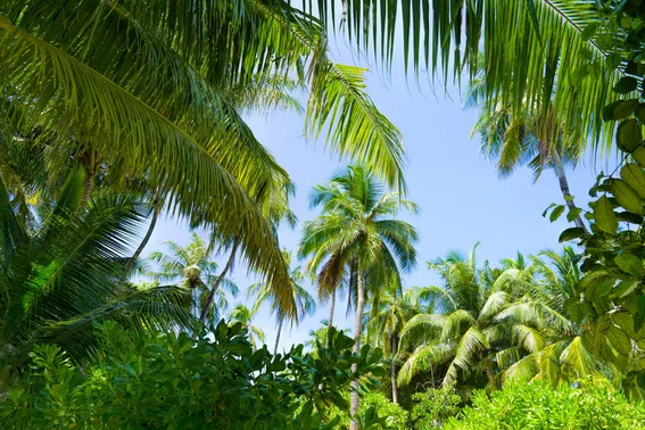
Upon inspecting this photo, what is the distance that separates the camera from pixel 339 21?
1256 millimetres

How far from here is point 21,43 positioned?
9.42ft

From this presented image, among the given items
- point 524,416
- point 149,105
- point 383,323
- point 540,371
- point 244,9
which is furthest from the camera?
point 383,323

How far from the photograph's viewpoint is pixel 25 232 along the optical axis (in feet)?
22.9

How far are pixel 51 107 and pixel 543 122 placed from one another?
290 cm

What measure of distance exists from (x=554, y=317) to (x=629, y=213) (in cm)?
1907

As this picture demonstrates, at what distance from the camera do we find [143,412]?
5.39ft

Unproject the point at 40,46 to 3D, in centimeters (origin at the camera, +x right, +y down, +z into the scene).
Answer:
(-141, -84, 287)

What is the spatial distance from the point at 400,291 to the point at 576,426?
1537cm

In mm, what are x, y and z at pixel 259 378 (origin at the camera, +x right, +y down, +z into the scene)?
(-183, 478, 1685)

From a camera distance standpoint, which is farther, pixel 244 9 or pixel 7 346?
pixel 7 346

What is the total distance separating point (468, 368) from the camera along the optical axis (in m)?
22.6

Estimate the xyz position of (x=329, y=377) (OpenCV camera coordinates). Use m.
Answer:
(0.02, 0.49, 1.75)

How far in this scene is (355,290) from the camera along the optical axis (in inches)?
842

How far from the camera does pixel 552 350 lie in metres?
15.9

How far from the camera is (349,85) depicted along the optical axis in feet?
13.9

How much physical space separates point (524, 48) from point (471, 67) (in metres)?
0.20

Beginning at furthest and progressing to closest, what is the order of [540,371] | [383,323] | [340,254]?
1. [383,323]
2. [340,254]
3. [540,371]

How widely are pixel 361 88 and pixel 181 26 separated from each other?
208cm

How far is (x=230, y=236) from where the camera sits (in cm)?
500

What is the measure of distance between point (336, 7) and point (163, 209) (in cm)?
404

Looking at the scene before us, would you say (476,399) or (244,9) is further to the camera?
(476,399)

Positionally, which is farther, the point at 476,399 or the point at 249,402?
the point at 476,399
